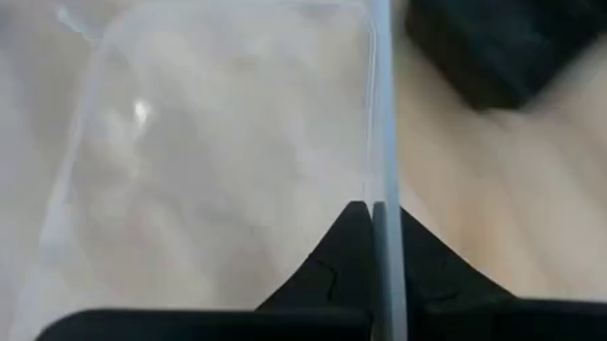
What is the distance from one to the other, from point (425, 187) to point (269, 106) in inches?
4.42

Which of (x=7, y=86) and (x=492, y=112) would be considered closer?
(x=7, y=86)

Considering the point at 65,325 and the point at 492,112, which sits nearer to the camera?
the point at 65,325

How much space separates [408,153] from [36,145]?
8.64 inches

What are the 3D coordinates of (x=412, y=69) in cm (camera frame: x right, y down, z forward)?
(7.6, -7.1, 29.8)

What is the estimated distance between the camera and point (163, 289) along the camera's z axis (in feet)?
0.785

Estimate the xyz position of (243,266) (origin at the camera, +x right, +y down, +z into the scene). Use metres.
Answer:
(-0.033, 0.053, 0.249)

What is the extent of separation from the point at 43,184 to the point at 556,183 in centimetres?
32.3

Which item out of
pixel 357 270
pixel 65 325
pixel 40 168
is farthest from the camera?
pixel 40 168

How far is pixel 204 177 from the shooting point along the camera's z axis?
0.257m

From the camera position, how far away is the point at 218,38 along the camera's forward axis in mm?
278

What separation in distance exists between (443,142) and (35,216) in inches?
9.68

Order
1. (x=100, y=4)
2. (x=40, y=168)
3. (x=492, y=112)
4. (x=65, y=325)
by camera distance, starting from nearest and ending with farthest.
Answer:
1. (x=65, y=325)
2. (x=40, y=168)
3. (x=100, y=4)
4. (x=492, y=112)

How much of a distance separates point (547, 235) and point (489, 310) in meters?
0.285

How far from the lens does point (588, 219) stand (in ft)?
0.974

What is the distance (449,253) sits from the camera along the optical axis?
77 mm

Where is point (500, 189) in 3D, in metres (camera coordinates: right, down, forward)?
(0.133, 0.013, 0.290)

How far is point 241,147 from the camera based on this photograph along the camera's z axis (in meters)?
0.265

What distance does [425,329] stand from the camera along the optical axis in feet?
0.201

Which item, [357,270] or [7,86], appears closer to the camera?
[357,270]

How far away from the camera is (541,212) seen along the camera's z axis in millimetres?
291

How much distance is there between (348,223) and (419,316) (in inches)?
1.20

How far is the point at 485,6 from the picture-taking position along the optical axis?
0.305 metres
